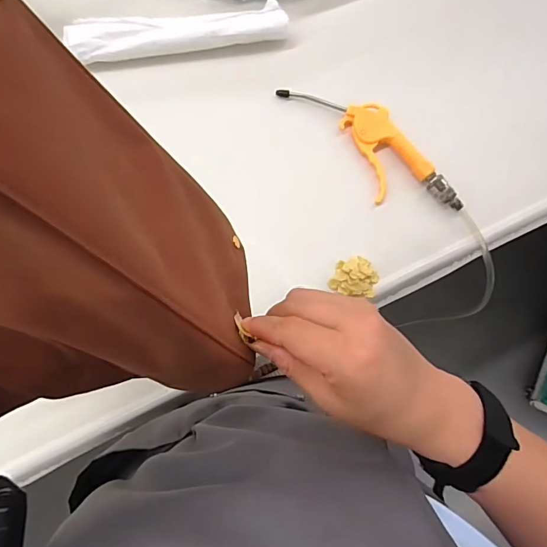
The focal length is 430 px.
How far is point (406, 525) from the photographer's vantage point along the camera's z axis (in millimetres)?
205

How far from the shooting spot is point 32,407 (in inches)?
20.15

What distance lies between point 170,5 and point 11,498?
636 mm

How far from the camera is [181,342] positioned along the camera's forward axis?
0.227m

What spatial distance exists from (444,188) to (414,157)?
0.180ft

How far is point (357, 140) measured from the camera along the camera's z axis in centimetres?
57.0

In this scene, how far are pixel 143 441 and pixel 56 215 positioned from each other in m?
0.343

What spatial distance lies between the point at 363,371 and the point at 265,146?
43.5 cm

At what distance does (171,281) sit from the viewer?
0.211 m

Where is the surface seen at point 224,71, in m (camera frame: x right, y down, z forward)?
(-0.069, -0.283, 0.591)

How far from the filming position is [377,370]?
23.1cm

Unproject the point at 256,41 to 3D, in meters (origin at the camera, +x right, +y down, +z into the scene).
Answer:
(-0.025, -0.321, 0.585)

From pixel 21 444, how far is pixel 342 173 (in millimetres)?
526

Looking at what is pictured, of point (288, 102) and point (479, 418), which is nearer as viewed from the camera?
point (479, 418)

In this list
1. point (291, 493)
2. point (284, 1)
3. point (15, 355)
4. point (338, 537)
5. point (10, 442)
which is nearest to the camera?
point (338, 537)

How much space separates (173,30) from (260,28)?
115 millimetres

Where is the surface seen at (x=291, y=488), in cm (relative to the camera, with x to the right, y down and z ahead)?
(0.9, 10.9, 22.1)

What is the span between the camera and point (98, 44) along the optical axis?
54.8 centimetres

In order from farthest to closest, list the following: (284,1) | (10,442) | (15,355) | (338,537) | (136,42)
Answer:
(284,1)
(136,42)
(10,442)
(15,355)
(338,537)

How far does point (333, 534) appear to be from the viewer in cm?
19.8

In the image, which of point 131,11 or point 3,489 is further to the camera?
point 131,11

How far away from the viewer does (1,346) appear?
242 millimetres
